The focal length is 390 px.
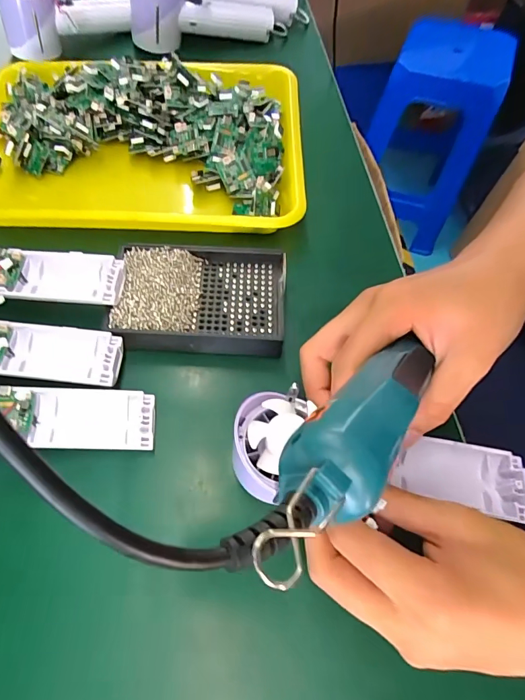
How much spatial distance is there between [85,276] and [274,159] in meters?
0.210

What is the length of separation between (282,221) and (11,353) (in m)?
0.243

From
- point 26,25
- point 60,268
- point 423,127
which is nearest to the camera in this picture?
point 60,268

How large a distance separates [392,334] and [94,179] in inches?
13.69

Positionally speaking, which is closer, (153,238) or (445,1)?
(153,238)

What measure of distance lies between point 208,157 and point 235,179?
45 millimetres

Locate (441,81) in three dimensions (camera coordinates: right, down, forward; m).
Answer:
(0.409, -0.635, 1.105)

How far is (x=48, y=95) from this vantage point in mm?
388

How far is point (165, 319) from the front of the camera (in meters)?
0.298

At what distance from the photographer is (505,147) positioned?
4.107 feet

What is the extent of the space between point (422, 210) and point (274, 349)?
1175 mm

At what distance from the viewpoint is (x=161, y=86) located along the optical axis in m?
0.408

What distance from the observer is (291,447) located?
13.5 cm

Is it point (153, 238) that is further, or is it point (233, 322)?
point (153, 238)

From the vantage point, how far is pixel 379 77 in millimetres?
1434

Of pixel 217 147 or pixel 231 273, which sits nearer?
pixel 231 273

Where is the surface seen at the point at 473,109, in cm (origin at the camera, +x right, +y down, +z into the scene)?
(50.1, -58.4, 114.2)

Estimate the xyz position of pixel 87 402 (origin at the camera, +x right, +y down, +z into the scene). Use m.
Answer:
(-0.125, 0.037, 0.257)

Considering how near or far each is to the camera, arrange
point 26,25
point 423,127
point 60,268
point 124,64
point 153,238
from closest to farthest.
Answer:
point 60,268
point 153,238
point 124,64
point 26,25
point 423,127

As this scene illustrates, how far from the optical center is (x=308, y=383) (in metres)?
0.256

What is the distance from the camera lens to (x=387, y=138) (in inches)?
47.85

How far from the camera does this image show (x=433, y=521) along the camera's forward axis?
0.204 meters

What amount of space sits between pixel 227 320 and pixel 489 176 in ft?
4.102
